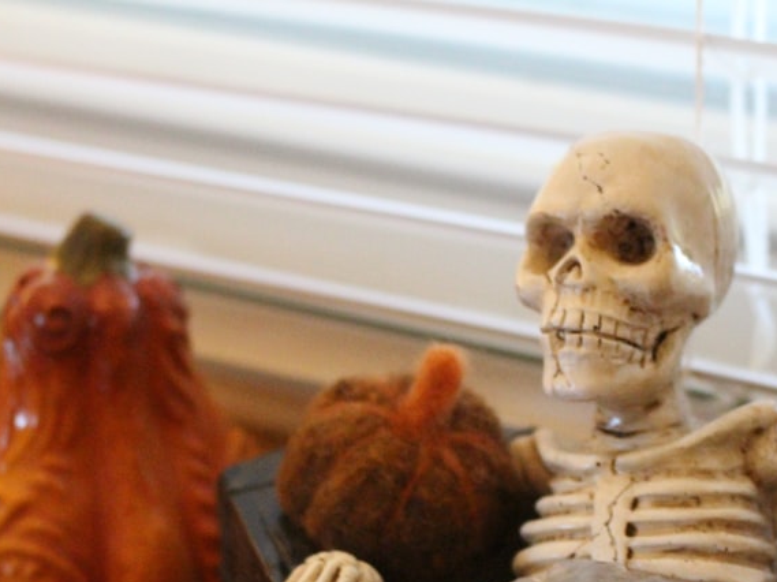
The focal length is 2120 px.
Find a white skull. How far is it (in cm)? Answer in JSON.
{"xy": [624, 262], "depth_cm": 40.7}
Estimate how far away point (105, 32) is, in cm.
60.7
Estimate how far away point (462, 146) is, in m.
0.556
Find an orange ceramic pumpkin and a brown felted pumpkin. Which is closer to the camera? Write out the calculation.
Orange ceramic pumpkin: pixel (86, 491), depth ≈ 48.9 cm
Brown felted pumpkin: pixel (403, 474), depth ≈ 42.7 cm
Comparison: 42.7 < 48.9
Closer to the camera: brown felted pumpkin
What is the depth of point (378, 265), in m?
0.579
